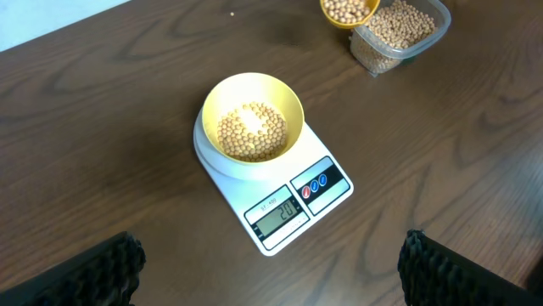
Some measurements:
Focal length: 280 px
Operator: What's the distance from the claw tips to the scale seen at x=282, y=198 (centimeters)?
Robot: About 25.9 centimeters.
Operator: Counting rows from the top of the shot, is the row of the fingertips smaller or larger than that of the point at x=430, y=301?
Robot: Smaller.
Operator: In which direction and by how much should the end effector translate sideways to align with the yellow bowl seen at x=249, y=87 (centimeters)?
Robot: Left: 3.1 centimeters.
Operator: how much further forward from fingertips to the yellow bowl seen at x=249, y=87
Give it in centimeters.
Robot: About 28.8 centimeters.
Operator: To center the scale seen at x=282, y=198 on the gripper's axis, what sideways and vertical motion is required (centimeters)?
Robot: Right: 1.1 centimeters, down: 13.6 centimeters.
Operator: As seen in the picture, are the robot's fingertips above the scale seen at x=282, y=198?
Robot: No.
